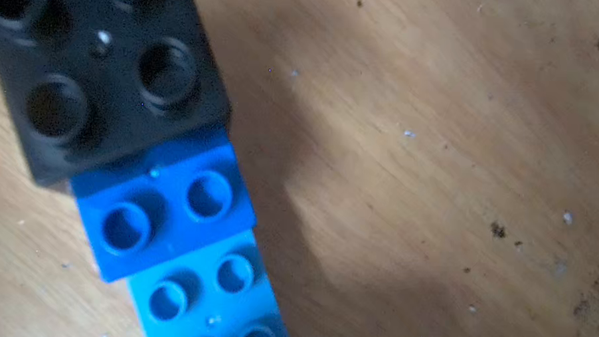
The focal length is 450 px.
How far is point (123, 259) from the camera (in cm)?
8.6
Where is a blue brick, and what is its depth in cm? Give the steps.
Position in the image: (166, 201)
Edge pixels: (86, 232), (240, 174)
Span in pixels = √((240 - 86)² + (232 - 174)²) = 165 px
True span ≈ 3.1 cm
Distance = focal length · true span / span in pixels = 450 · 3.1 / 165 = 8.5 cm
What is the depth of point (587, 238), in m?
0.135
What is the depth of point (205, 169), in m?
0.087
